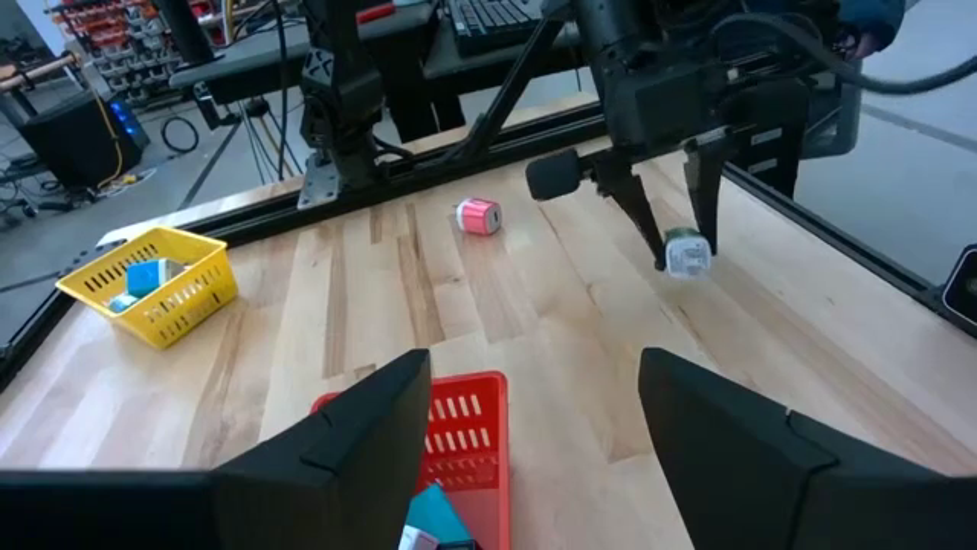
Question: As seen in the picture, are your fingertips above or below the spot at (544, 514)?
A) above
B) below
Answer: A) above

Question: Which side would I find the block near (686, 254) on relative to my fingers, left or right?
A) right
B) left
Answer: A) right

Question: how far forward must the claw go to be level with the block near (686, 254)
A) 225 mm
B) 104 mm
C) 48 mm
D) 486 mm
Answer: A) 225 mm

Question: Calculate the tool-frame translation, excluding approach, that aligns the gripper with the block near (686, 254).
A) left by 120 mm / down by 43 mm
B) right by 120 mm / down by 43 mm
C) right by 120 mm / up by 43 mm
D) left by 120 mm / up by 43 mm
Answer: B) right by 120 mm / down by 43 mm

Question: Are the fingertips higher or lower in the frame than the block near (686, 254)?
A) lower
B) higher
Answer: A) lower

